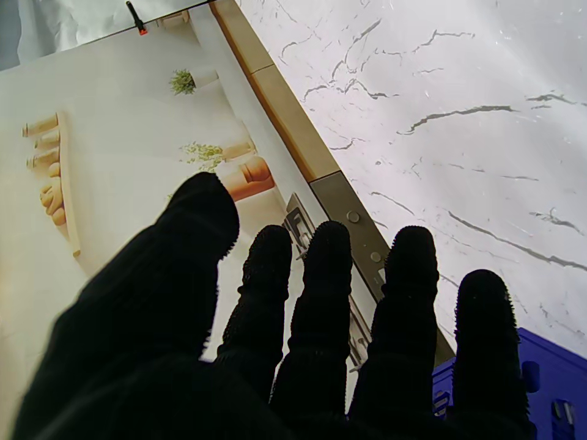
- How far back from the lens is pixel (540, 252)? (Unit: centimetres) Tell me briefly.
- It's about 18.9 cm away.
- Is pixel (436, 133) more in the foreground than pixel (309, 167)? Reply YES or NO.
- YES
- Next, the distance between pixel (540, 252) and pixel (436, 133). (Unit: centimetres) Tell me briefly.
- Somewhere around 10.6 cm.
- I wonder if pixel (527, 47) is further away from the camera than pixel (22, 376). Reply YES or NO.
- NO
- From where this photo was taken, how far away is pixel (308, 219)? (Unit: centimetres) Tell me briefly.
- Estimated at 66.2 cm.
- Q: distance between pixel (308, 219) and pixel (309, 167)? (Unit: centimetres) Tell me briefly.
- Around 13.3 cm.
